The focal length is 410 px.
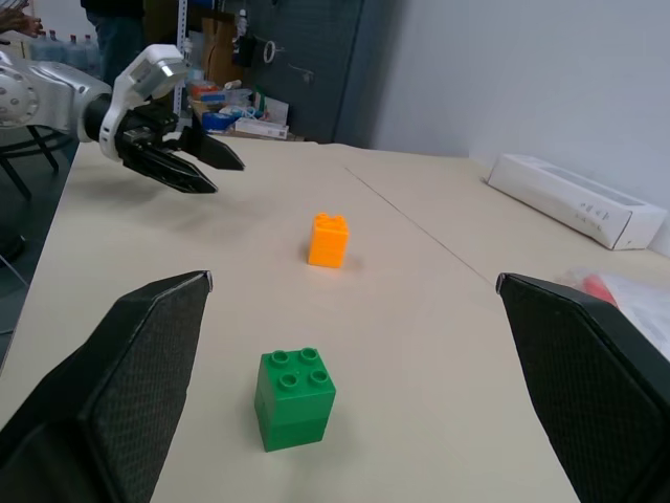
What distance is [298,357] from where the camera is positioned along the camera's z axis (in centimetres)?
21.3

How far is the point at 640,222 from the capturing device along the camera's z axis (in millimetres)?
616

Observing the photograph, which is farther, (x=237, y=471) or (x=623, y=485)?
(x=237, y=471)

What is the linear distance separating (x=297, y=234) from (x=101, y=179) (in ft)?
0.75

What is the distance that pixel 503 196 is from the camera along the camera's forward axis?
0.74 metres

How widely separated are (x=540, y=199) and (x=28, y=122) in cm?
71.2

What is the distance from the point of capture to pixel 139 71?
363mm

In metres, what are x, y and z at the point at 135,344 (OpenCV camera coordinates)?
(-0.031, 0.015, 0.065)

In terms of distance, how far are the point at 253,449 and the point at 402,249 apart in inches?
11.22

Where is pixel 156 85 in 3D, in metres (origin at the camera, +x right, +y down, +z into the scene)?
(-0.155, -0.146, 0.365)

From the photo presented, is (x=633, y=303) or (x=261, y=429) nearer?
(x=261, y=429)

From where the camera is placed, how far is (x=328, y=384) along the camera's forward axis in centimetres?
20.3

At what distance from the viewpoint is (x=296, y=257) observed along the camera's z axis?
0.39 m

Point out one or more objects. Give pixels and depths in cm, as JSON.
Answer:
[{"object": "orange-yellow cube", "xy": [328, 239], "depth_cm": 36.6}, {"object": "green cube", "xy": [295, 395], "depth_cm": 19.2}]

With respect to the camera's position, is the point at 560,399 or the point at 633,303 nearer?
the point at 560,399

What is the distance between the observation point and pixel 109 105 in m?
0.38

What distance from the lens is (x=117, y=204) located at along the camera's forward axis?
0.41m

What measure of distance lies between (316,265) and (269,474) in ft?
0.68
